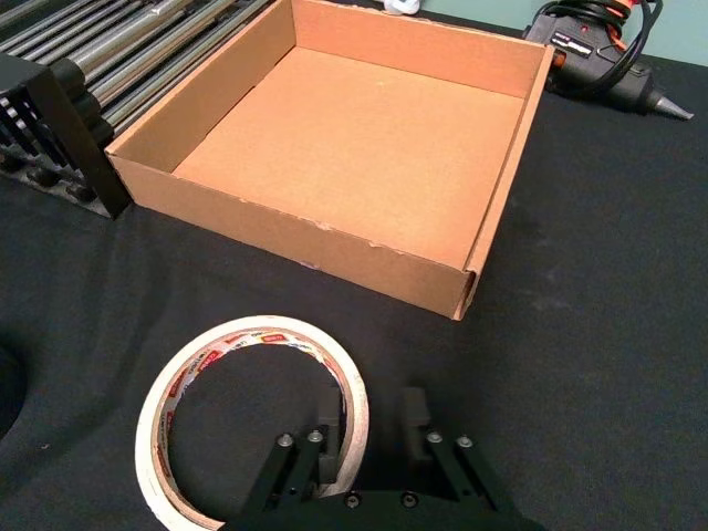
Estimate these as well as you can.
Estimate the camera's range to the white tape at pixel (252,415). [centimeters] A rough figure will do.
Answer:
18
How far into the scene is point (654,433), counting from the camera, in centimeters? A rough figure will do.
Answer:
18
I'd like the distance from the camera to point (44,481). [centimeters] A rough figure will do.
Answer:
17
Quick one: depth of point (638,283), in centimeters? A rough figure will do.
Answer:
22
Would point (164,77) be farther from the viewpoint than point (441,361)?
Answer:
yes
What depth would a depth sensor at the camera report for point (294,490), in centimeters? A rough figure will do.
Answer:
14
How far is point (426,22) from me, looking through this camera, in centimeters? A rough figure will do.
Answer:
30
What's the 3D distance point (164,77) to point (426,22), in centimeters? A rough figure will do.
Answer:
18
